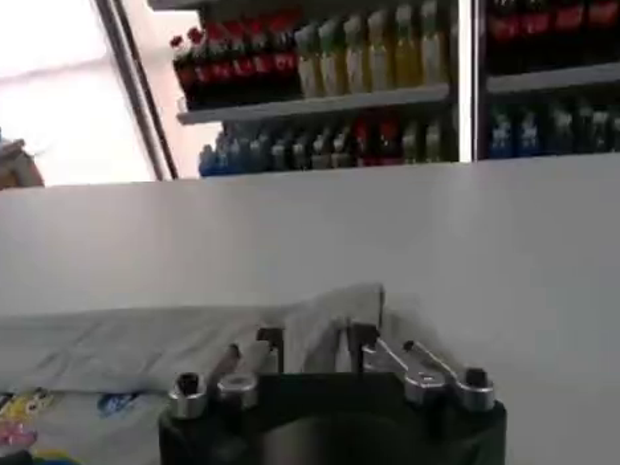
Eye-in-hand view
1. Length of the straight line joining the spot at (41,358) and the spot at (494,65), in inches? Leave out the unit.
47
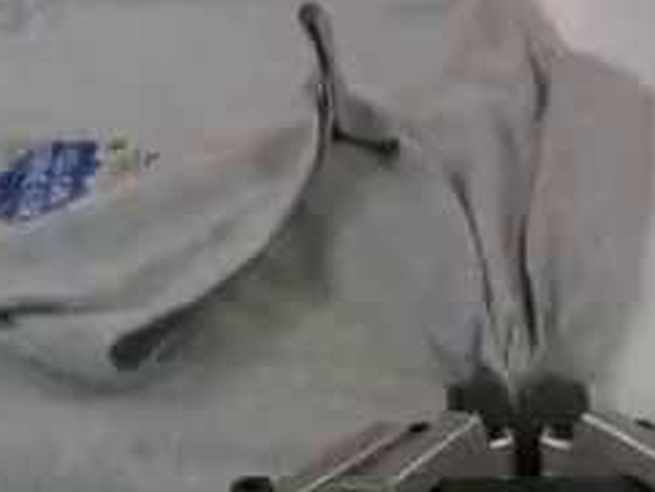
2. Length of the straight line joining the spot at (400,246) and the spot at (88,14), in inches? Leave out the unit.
11
